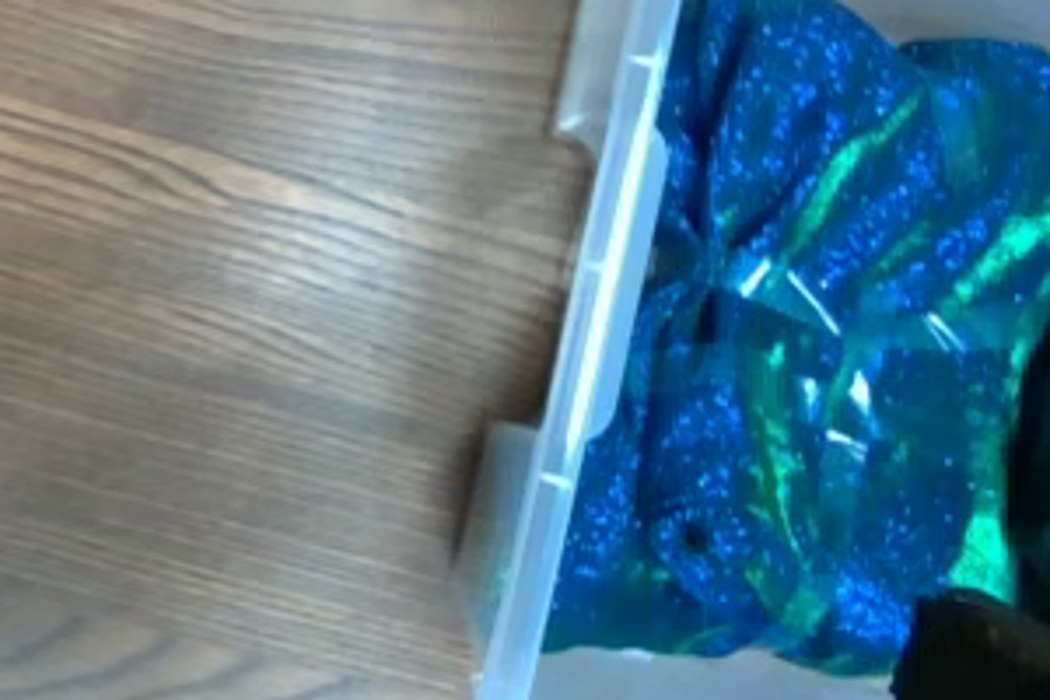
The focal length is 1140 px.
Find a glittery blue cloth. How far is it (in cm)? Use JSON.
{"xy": [873, 201], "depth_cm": 34.5}
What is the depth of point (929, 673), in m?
0.093
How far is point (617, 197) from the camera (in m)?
0.272
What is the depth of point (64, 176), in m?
0.386
